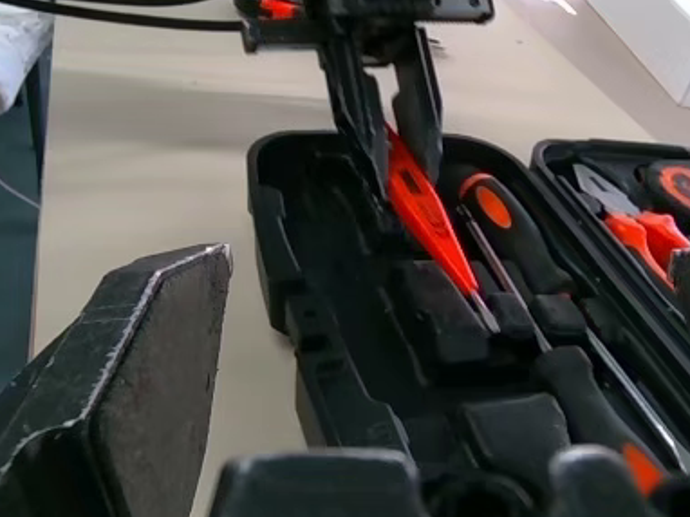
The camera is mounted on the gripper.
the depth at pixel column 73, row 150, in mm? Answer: 324 mm.
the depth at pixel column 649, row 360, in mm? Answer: 268 mm.
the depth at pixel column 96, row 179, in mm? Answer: 311 mm.
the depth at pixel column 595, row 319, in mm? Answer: 283 mm.
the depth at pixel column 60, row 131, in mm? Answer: 335 mm.
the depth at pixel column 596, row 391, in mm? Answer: 246 mm.
